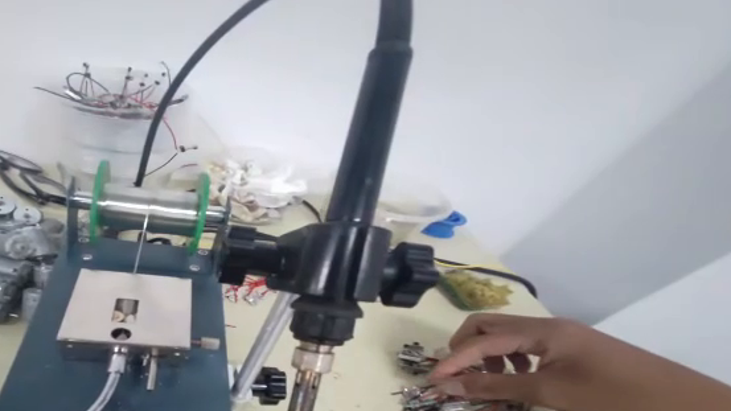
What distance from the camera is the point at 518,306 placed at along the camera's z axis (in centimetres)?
49.1

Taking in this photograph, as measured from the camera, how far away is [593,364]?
10.98 inches

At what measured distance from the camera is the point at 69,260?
0.24 meters

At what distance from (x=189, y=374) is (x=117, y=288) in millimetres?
73

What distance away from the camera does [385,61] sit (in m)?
0.16

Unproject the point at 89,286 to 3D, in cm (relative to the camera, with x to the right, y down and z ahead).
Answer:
(-13.7, 4.9, 19.4)

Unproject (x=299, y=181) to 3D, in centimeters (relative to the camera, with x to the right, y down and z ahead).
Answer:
(-7.1, -3.8, 52.1)

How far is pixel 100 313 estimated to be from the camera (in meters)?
0.18

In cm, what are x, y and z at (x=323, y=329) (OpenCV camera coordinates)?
(-1.0, 4.9, 13.2)

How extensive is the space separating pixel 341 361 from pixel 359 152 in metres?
0.25

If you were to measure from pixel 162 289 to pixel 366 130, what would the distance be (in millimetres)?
143

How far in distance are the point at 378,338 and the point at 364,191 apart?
0.27m

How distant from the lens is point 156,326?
184mm

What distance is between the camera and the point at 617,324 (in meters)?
0.58

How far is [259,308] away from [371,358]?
0.10 m

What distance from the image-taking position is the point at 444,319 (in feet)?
1.44

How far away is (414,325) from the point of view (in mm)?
414

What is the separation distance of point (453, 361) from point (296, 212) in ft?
0.96
